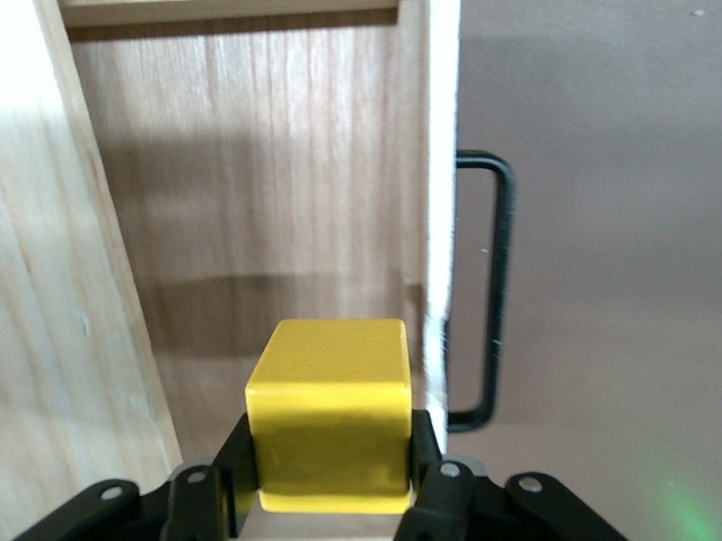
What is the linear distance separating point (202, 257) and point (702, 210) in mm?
384

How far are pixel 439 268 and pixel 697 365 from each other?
35.4 centimetres

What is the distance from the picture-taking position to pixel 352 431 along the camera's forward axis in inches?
5.10

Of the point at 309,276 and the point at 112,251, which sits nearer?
the point at 112,251

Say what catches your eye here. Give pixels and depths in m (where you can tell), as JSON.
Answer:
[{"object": "block", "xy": [329, 414], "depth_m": 0.128}, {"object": "black handle", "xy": [496, 293]}]

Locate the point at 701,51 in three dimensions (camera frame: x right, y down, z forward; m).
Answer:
(0.238, -0.156, 0.305)

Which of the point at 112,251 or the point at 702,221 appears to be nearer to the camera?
the point at 112,251

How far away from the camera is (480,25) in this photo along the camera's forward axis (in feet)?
1.014

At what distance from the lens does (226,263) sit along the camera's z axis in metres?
0.279

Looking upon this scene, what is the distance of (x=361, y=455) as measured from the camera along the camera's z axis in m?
0.132

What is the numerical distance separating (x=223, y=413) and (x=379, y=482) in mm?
227

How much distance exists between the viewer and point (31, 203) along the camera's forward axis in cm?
18.1

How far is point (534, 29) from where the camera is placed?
0.308 metres

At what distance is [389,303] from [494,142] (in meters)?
0.161

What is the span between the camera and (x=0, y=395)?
22.6 cm

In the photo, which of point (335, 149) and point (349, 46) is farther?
point (335, 149)

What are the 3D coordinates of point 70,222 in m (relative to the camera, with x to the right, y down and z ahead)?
(-0.125, -0.021, 0.184)

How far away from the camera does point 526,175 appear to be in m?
0.348
